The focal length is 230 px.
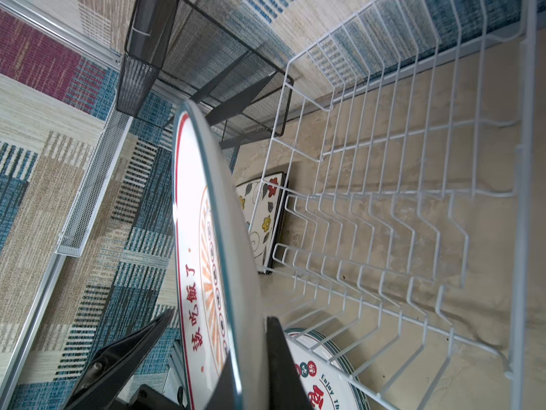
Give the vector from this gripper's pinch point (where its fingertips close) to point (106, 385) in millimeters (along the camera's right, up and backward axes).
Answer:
(-107, -66, -57)

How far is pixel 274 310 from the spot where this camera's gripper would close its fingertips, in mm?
404

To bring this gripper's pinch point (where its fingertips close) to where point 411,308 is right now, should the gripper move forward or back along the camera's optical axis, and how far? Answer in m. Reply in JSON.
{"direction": "forward", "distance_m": 0.203}

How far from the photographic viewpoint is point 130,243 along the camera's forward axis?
68.8 cm

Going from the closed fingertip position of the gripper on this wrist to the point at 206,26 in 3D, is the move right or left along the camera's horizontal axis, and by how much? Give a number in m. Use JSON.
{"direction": "left", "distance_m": 0.128}

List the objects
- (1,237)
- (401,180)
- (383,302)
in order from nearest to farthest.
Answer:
(383,302)
(401,180)
(1,237)

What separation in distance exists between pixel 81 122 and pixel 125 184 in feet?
0.621

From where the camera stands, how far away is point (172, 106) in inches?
29.16

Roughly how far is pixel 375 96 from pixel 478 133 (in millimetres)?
180

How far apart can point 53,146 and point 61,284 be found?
1.135 feet

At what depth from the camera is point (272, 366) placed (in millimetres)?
69

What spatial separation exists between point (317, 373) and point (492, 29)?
0.510 metres

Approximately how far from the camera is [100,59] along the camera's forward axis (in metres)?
0.607

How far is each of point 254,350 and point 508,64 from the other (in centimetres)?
41.9

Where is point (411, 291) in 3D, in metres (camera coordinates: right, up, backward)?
(0.172, -0.102, -0.301)

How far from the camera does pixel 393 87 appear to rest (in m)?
0.407

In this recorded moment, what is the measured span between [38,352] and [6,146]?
499mm

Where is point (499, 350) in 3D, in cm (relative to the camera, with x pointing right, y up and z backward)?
(21.6, -13.0, -23.6)

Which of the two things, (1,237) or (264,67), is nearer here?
(264,67)

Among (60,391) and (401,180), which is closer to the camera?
(401,180)

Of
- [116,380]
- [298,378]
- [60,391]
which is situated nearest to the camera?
[298,378]

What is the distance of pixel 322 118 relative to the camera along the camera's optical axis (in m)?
0.523

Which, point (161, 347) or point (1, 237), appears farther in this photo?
point (161, 347)

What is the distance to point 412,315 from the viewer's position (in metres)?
0.295

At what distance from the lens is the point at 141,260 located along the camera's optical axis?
0.708m

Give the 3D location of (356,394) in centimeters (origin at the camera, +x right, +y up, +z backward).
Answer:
(9.9, -21.4, -28.8)

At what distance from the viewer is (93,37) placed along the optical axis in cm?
56.3
